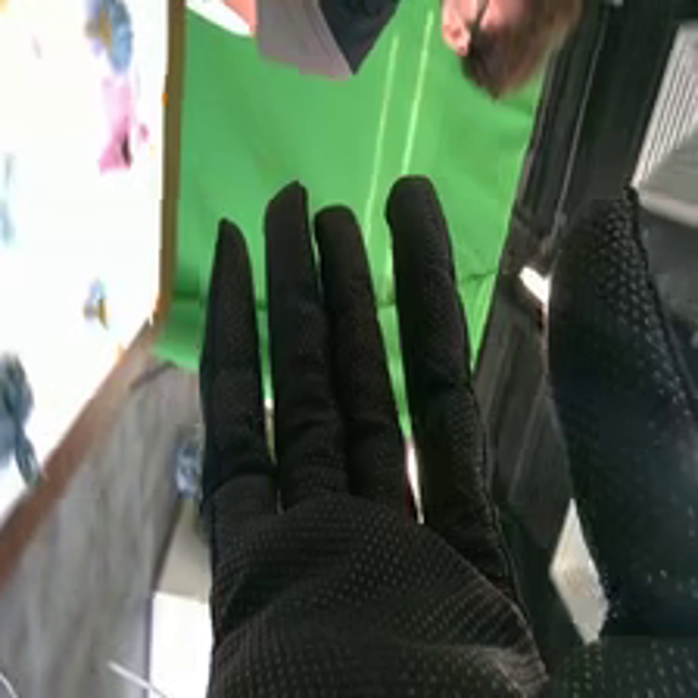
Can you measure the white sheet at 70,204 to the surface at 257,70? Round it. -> 1.2 meters or so.
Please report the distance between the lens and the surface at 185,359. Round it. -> Roughly 1.5 meters.
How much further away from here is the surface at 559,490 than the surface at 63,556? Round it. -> 0.6 meters.
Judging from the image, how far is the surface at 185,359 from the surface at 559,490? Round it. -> Approximately 2.1 meters.
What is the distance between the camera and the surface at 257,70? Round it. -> Somewhere near 1.3 meters.
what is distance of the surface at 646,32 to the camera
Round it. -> The depth is 2.0 meters.
